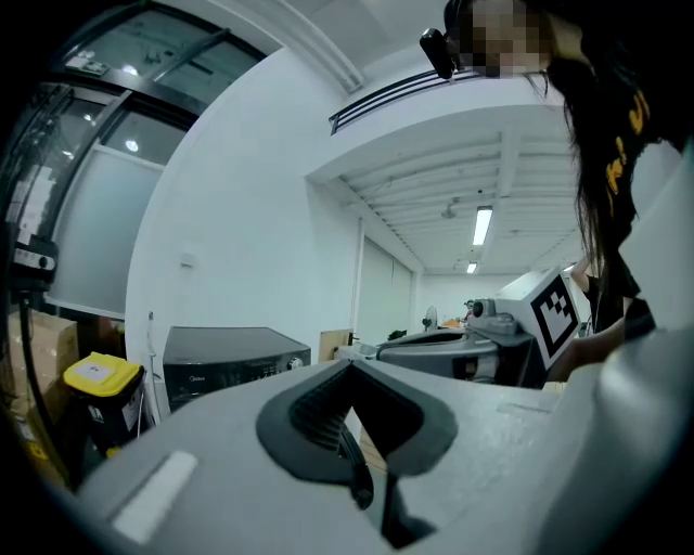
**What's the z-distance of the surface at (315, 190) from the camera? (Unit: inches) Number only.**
67.2

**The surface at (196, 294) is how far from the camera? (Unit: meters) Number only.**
0.863

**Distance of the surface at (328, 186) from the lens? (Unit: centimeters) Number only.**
182.8

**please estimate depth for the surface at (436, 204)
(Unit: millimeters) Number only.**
2126

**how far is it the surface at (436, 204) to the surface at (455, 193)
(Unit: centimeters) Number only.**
36.2

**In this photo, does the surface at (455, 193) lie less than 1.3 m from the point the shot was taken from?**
nope

